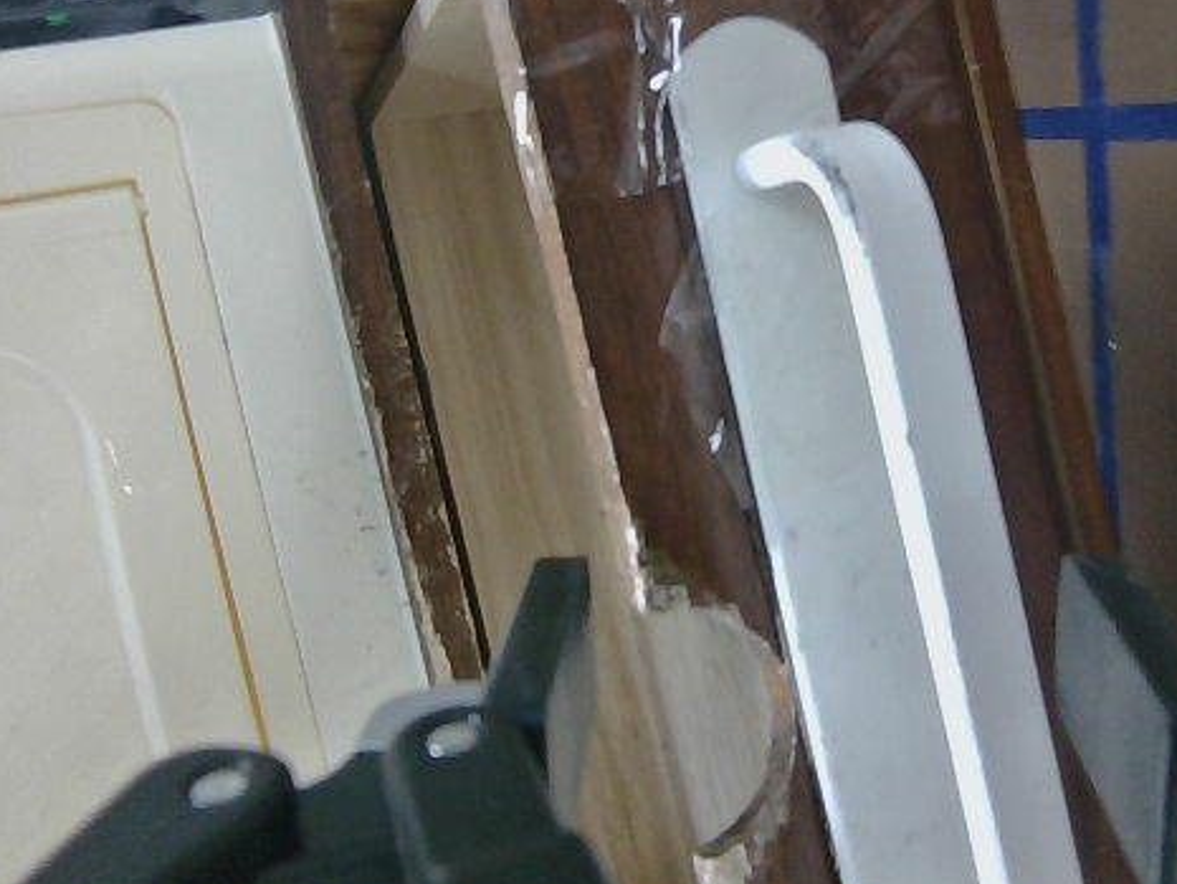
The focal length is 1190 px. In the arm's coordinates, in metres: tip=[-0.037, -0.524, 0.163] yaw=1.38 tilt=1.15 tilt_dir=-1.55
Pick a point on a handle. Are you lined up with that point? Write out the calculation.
Handle: at (887, 538)
Where the gripper would land if lowered vertically: (824, 592)
Offset right in the picture ≈ 0.004 m
Offset up in the picture ≈ 0.010 m
Picture right, in the arm's axes = (cos(yaw), sin(yaw)) = (cos(1.38), sin(1.38)) = (0.190, 0.982)
Picture up, in the arm's axes = (-sin(yaw), cos(yaw)) = (-0.982, 0.190)
Move = offset right × picture right + offset up × picture up = 0.004 × (0.190, 0.982) + 0.010 × (-0.982, 0.190) = (-0.009, 0.006) m
Goal = tip + move = (-0.037, -0.524) + (-0.009, 0.006) = (-0.046, -0.518) m
Length of the move = √((-0.009)² + 0.006²) = 0.011 m
Lined up (within 0.02 m)? 0.011 < 0.02, so yes
